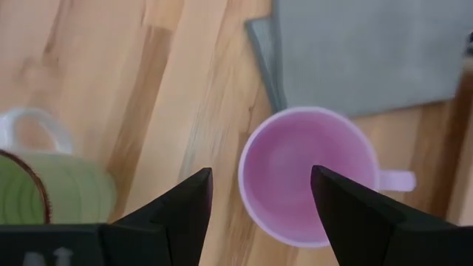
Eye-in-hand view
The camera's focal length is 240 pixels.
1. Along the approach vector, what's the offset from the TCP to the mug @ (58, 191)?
2.7 cm.
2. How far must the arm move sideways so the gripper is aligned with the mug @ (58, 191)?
12.1 cm to the left.
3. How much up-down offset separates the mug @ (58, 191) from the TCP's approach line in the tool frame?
2.6 cm down.
